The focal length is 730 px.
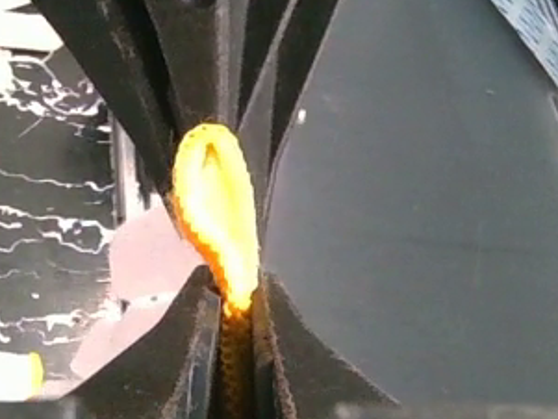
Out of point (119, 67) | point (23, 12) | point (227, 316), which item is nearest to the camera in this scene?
point (227, 316)

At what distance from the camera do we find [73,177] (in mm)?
482

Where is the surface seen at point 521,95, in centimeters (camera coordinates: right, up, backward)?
(26.3, 12.4, -80.0)

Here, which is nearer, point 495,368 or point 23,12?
point 23,12

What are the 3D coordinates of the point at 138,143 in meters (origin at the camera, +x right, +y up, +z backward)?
(-0.032, 0.015, -0.161)

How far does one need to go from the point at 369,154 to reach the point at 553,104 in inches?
11.98

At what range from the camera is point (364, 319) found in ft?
1.792

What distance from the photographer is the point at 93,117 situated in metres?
0.513

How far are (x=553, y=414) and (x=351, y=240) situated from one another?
54.4 centimetres

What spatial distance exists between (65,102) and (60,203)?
0.081 meters

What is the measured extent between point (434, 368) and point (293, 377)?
494 mm

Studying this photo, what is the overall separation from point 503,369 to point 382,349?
0.386 feet

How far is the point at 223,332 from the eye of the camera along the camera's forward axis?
12.1 cm

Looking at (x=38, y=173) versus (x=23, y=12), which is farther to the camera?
(x=23, y=12)

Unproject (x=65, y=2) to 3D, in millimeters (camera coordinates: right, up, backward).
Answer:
(-42, 41, -140)

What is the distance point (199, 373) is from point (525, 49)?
2.761 feet

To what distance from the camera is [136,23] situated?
0.146 m

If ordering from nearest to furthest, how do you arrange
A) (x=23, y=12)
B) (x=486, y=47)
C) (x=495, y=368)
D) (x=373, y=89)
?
(x=23, y=12) → (x=495, y=368) → (x=373, y=89) → (x=486, y=47)

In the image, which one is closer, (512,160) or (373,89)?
(373,89)

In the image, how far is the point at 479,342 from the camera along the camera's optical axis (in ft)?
1.951

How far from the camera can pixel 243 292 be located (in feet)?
0.416

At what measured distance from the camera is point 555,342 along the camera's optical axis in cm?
64.1

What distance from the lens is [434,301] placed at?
0.591 meters
